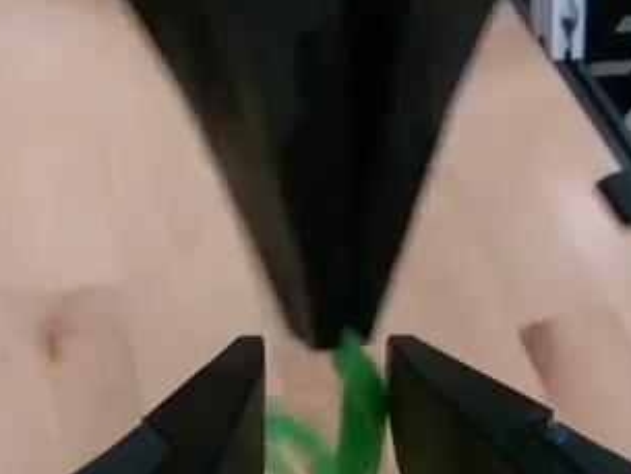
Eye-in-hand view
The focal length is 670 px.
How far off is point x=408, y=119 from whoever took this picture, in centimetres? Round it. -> 10
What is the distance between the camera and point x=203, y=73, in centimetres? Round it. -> 9
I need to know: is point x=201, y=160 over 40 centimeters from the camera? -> Nope
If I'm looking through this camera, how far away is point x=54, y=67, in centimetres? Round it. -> 29
